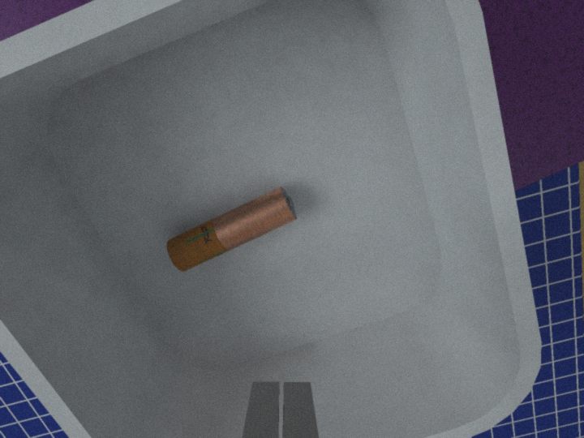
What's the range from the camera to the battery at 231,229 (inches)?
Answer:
8.0 inches.
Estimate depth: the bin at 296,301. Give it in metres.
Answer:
0.240 metres.
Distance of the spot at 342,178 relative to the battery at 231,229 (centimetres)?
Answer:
6.2 centimetres.
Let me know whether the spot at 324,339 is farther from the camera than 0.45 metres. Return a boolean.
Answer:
False
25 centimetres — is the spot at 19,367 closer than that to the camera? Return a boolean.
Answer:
True
